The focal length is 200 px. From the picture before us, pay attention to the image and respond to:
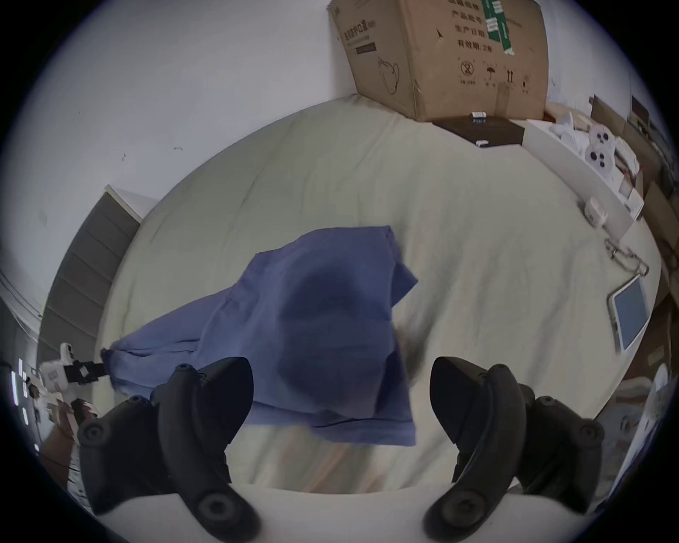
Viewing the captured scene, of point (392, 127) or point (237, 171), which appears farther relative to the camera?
point (237, 171)

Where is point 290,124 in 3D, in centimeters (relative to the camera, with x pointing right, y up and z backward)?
(-18.2, 54.5, -59.8)

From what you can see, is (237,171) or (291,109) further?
(291,109)

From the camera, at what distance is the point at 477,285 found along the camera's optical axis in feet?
0.513

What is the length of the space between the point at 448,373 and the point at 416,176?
9.98 inches

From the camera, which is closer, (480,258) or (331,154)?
(480,258)

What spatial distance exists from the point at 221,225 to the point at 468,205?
404mm

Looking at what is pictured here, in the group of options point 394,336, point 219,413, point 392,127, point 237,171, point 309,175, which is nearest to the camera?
point 219,413

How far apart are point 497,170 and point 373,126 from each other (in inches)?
11.74

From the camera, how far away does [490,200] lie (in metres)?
0.198

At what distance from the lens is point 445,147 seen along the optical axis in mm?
278

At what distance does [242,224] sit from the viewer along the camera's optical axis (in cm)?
31.0

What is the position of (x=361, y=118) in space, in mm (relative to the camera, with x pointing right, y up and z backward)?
(61, 415, -437)

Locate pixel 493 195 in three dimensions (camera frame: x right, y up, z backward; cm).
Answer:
(20.2, 10.0, -20.1)

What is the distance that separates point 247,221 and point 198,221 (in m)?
0.202

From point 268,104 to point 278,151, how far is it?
21.31 inches

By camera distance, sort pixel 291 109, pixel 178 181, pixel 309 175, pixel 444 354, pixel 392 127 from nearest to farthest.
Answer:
1. pixel 444 354
2. pixel 309 175
3. pixel 392 127
4. pixel 291 109
5. pixel 178 181

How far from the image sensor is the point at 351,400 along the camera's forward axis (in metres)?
0.148

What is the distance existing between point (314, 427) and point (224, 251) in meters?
0.279

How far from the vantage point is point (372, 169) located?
286 mm

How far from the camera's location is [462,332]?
14.2 centimetres

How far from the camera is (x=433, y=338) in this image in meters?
0.148

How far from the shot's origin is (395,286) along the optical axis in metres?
0.176
